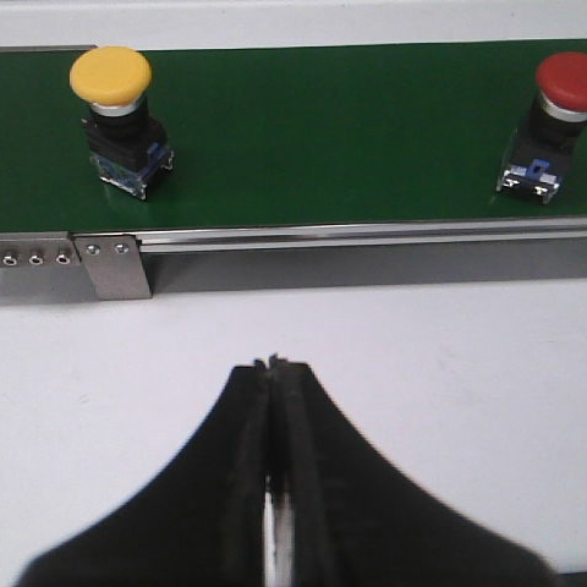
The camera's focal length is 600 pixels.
### Does a push to the left in the image carry the yellow button @ <109, 76> away from or toward the red button @ <579, 82>?
away from

### Would choosing the red button @ <579, 82> be an error if the request was for whichever of the red button @ <579, 82> and the yellow button @ <109, 76> is further left in the image?
yes

